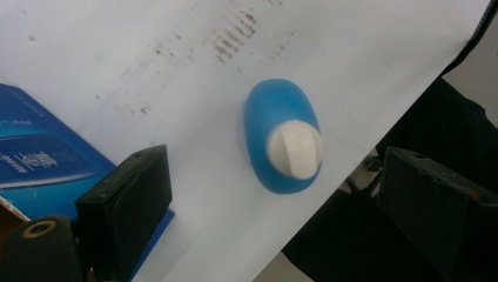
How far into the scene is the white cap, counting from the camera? 6 inches
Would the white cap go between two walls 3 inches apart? yep
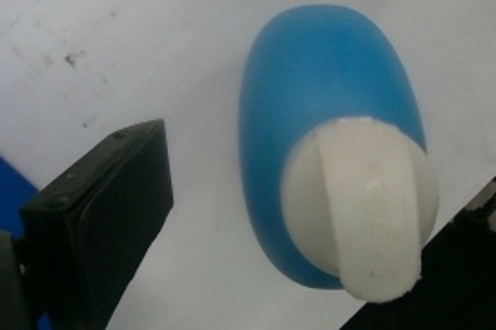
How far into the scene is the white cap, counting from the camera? 3 inches
